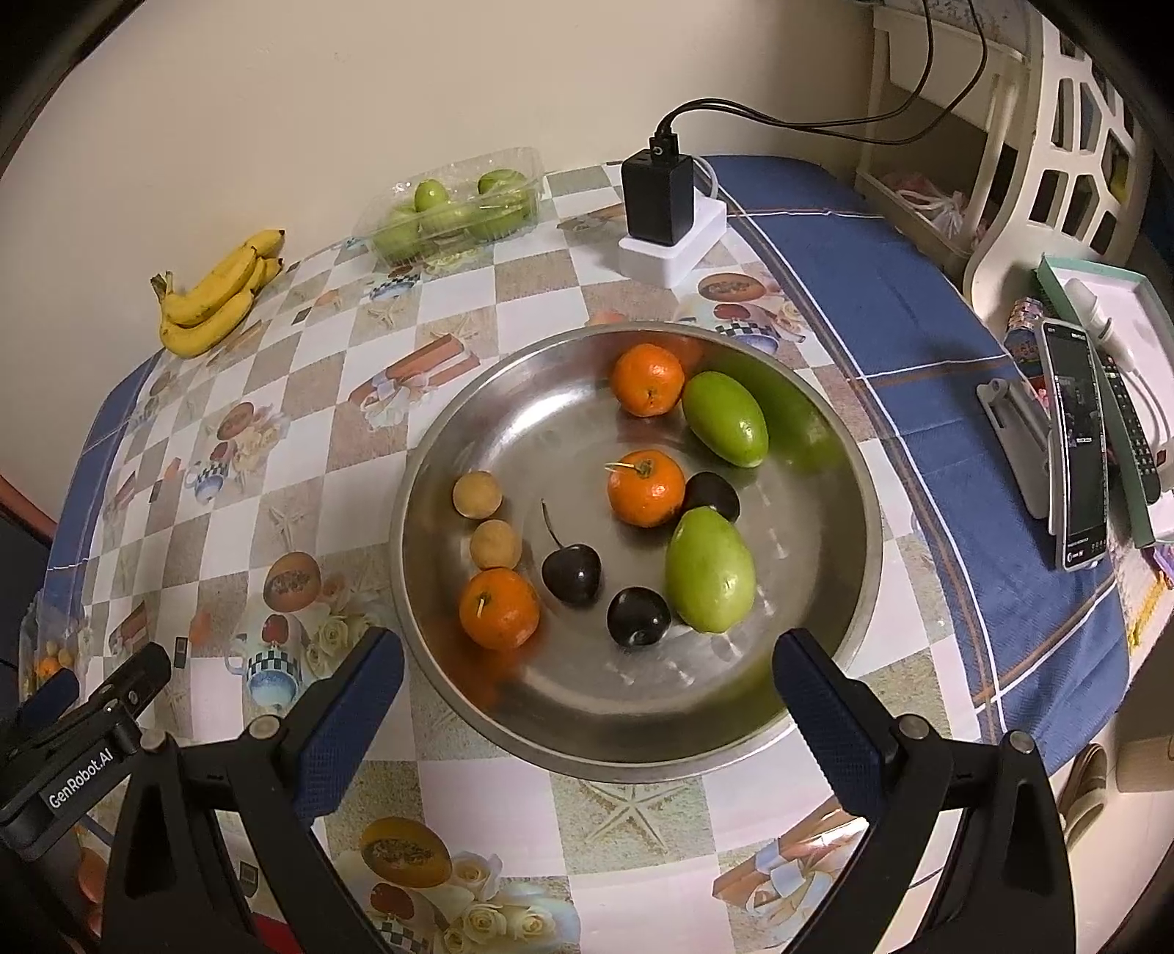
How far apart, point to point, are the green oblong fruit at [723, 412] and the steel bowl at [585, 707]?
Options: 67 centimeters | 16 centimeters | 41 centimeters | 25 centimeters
16 centimeters
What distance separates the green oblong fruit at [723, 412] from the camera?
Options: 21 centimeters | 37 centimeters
21 centimeters
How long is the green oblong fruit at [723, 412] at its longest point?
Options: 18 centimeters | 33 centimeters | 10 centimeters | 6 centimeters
6 centimeters
